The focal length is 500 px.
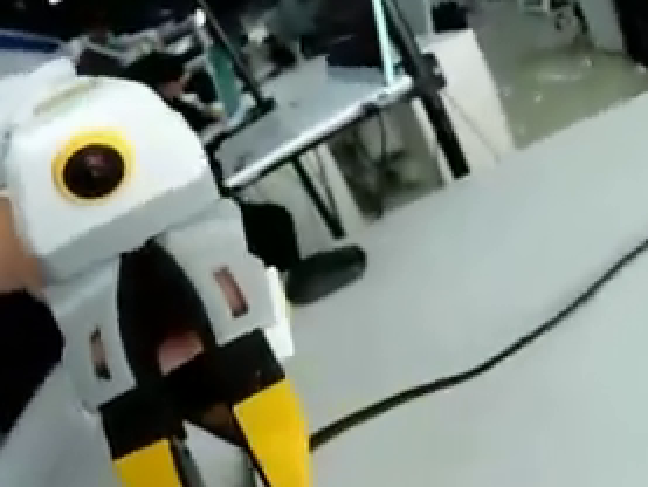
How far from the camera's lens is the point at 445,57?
5.889 feet

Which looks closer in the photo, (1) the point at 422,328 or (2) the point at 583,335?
(2) the point at 583,335

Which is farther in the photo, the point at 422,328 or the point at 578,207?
the point at 578,207

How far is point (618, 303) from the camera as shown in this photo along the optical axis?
0.341m

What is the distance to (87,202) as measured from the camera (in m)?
0.158

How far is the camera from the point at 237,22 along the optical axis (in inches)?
178.50

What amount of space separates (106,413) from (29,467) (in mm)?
171

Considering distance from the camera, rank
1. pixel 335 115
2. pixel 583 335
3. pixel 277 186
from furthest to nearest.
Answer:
pixel 277 186, pixel 335 115, pixel 583 335

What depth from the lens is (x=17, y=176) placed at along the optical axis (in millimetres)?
143

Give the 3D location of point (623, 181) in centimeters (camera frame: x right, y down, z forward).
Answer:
(33.5, -8.4, 48.3)

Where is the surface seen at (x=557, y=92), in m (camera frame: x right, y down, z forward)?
(1.603, -1.092, 3.042)

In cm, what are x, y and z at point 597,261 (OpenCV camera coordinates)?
(24.4, 0.5, 39.5)

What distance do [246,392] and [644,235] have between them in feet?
1.348

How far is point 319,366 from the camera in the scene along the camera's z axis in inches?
17.29

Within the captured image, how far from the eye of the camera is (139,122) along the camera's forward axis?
0.156 meters

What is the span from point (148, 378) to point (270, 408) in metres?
0.049

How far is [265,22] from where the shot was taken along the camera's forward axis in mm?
4587

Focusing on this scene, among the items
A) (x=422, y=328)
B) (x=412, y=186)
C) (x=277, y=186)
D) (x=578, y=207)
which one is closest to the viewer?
(x=422, y=328)

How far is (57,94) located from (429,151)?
211.8 cm

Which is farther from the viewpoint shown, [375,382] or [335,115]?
[335,115]

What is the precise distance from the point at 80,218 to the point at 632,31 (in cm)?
398.2

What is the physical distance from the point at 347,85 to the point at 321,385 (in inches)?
18.51

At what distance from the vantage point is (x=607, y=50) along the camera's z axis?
10.933 feet
